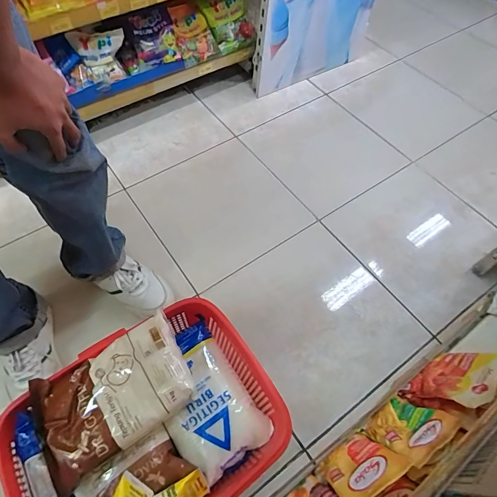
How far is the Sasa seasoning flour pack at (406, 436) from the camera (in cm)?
51.2
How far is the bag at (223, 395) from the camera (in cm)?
56.3
